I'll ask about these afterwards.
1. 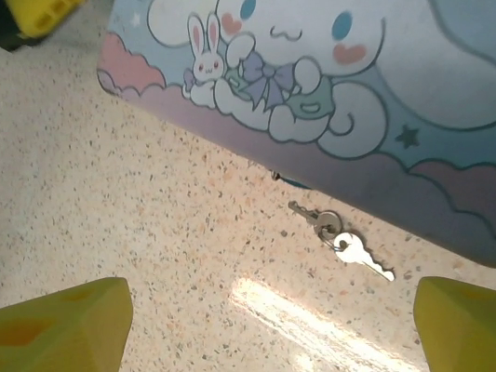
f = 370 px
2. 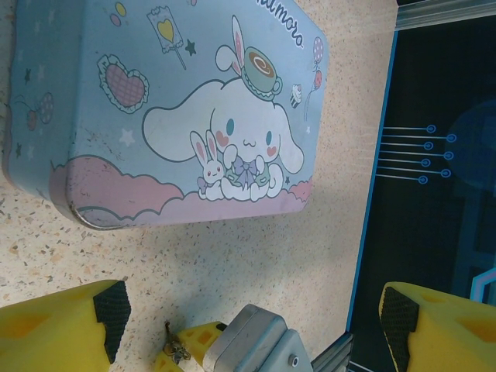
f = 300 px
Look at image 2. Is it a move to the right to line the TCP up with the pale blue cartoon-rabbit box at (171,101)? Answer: no
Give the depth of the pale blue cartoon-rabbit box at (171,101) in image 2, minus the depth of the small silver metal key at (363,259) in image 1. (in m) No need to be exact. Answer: -0.05 m
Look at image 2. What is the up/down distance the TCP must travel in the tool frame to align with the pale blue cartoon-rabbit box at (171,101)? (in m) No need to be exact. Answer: up by 0.05 m
